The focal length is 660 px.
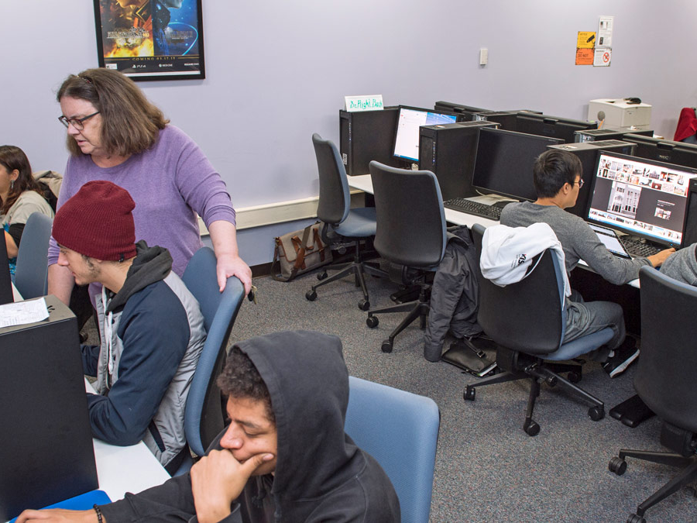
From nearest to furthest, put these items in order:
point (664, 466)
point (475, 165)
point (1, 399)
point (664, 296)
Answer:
point (1, 399) → point (664, 296) → point (664, 466) → point (475, 165)

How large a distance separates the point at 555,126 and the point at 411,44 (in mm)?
1392

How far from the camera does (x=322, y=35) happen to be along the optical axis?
161 inches

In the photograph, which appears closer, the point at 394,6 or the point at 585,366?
the point at 585,366

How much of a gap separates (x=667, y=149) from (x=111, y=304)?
2.53 meters

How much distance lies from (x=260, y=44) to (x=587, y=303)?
2391 mm

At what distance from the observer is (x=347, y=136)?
414cm

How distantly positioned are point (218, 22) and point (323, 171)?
1036mm

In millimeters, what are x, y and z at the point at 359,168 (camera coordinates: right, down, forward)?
(69, -595, 4230)

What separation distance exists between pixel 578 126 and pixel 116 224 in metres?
2.67

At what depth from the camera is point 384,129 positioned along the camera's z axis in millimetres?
4226

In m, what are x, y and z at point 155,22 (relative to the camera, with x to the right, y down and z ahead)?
(-1.04, -1.29, 3.50)

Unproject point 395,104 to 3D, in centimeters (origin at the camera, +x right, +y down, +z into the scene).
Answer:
(32, -106, 452)

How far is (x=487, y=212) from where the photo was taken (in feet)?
10.9

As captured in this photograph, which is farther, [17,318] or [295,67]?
[295,67]

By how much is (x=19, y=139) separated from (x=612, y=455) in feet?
10.2

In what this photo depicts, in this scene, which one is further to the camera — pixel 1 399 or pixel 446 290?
pixel 446 290

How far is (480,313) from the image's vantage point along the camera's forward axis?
2679 millimetres

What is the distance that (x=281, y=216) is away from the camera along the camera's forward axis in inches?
168

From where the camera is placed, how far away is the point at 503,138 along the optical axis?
3481mm

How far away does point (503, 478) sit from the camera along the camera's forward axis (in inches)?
90.5

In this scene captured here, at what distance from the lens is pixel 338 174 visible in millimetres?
3640

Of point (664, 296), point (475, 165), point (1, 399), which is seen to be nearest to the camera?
point (1, 399)
